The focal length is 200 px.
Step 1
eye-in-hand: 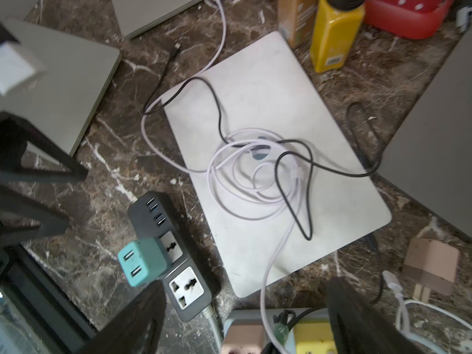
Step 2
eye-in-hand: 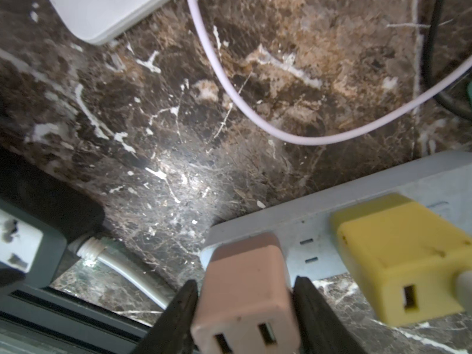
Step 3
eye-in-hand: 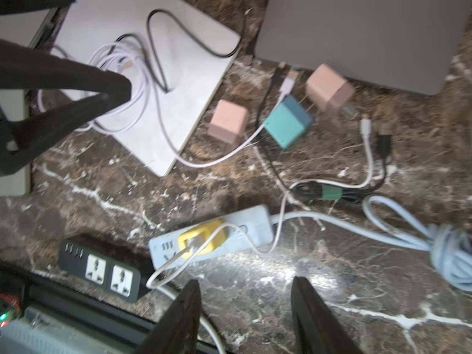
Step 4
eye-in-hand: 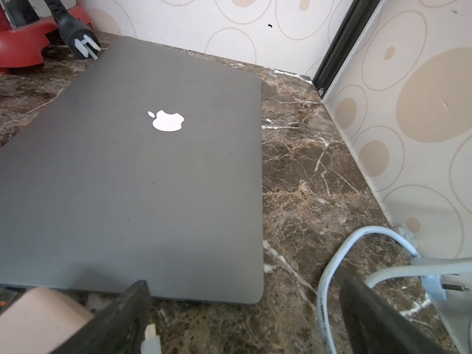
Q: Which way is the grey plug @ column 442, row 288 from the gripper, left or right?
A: The answer is right.
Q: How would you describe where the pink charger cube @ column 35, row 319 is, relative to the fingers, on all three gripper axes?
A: 9.6 cm to the left, 0.5 cm down and 1.1 cm back, gripper frame.
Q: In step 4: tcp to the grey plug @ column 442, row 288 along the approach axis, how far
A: 8.8 cm in the pointing direction.
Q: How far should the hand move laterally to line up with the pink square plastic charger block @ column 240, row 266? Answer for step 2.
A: I'd say 0.4 cm to the left.
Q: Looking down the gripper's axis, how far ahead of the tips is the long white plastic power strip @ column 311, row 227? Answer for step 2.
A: About 2.8 cm, forward only.
